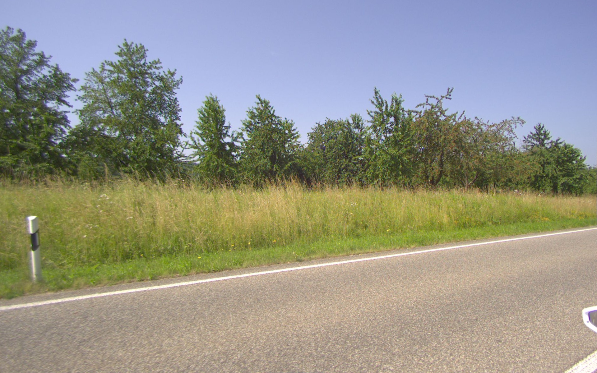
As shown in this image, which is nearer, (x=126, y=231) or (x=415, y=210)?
(x=126, y=231)

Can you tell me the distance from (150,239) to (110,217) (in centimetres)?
93

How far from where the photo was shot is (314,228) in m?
9.74

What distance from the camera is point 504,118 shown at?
32.4 metres

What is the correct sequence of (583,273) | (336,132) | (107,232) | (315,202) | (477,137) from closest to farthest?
(583,273)
(107,232)
(315,202)
(477,137)
(336,132)

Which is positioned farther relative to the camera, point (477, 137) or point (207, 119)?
point (477, 137)

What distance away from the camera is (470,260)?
6522 millimetres

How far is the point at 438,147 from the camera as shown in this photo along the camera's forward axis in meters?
26.3

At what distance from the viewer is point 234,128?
2784 centimetres

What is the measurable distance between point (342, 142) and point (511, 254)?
95.0 ft

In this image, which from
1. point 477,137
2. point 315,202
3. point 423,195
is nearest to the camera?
point 315,202

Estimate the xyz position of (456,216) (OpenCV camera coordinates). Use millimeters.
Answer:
(6677, 1144, 13132)

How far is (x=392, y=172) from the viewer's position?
24.5 metres

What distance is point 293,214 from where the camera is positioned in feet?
31.7

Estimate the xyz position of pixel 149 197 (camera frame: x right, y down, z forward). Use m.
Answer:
(-4.05, 0.22, 8.16)

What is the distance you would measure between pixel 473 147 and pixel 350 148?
12359 millimetres

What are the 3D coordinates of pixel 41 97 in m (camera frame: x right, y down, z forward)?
(-20.69, -7.03, 24.40)

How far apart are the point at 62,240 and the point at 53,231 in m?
0.38

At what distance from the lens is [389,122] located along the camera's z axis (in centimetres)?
2389

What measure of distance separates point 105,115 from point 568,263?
1188 inches

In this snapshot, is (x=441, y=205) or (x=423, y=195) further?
(x=423, y=195)

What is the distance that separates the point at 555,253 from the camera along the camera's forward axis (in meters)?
7.30

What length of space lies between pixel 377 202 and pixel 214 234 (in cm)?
685
